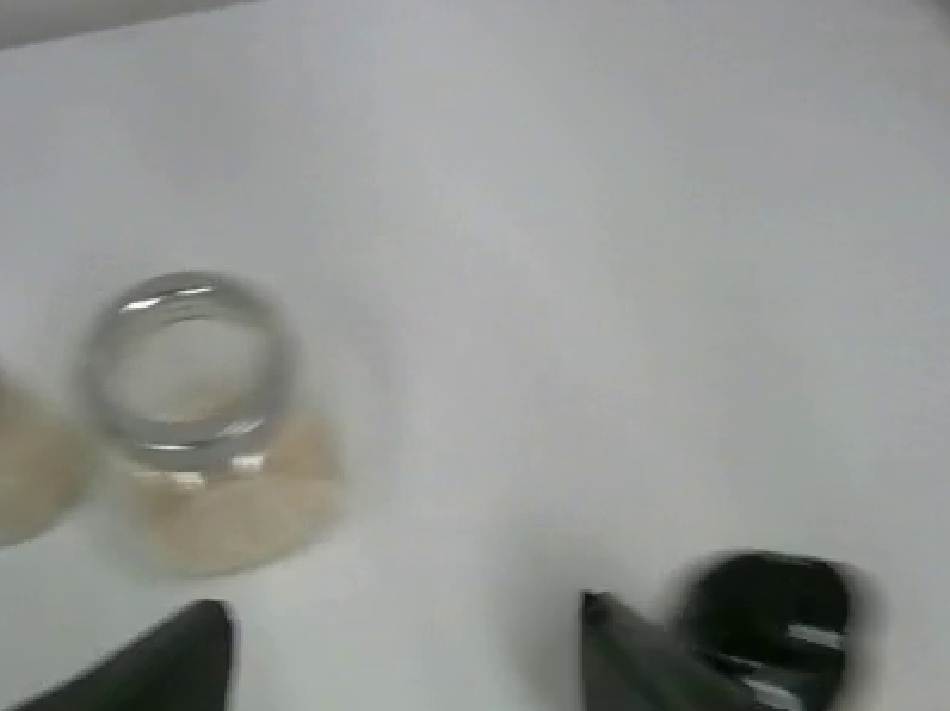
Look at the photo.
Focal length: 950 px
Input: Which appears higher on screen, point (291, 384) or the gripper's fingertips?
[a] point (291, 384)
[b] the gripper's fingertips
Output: a
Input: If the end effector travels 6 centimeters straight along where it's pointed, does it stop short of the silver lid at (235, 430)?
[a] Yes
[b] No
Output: a
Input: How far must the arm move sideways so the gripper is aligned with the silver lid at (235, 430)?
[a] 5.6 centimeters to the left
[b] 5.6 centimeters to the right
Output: a
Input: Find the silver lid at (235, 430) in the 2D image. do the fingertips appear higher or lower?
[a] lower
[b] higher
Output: a
